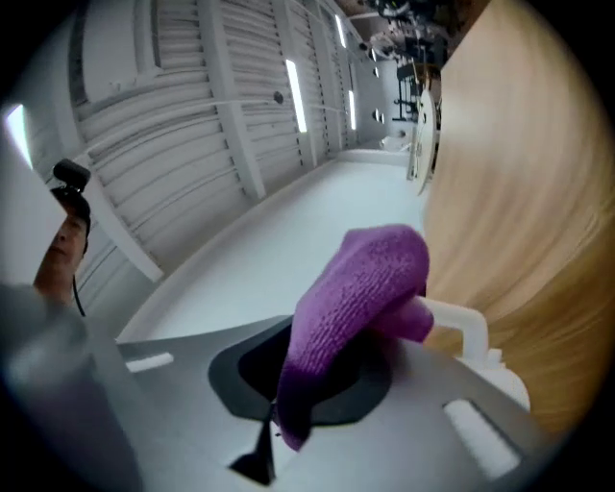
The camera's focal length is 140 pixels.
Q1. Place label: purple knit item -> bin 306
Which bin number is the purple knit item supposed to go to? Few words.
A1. bin 306

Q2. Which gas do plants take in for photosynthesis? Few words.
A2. carbon dioxide

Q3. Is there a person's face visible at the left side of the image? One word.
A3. Yes

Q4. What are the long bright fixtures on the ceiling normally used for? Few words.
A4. lighting the room

Q5. In this picture, how far from the camera is the cloth near (x=365, y=287)?
A5. around 7.1 cm

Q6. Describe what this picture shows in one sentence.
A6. A sideways fisheye view of a gripper with a purple knitted item, next to a wood-grain surface, with a person at the left and a white ceiling with strip lights.

Q7. Report the depth value at the point at (x=405, y=257).
A7. around 7.2 cm

Q8. What is the depth value of the point at (x=221, y=344)?
A8. around 5.9 cm

